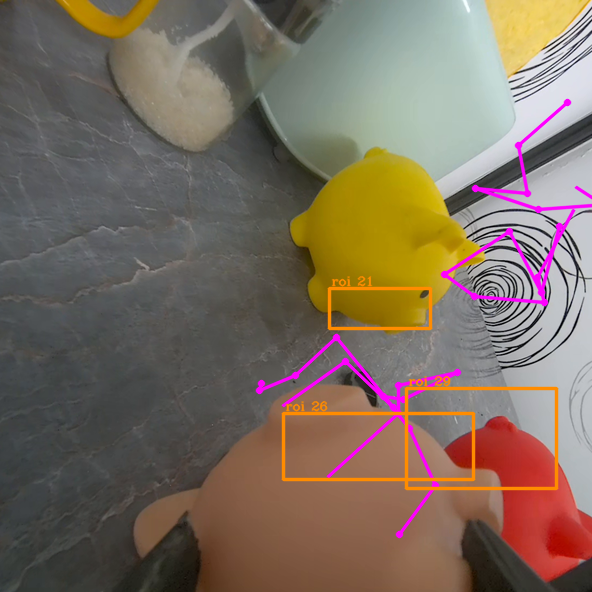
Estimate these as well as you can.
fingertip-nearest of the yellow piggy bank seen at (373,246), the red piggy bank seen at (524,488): the yellow piggy bank
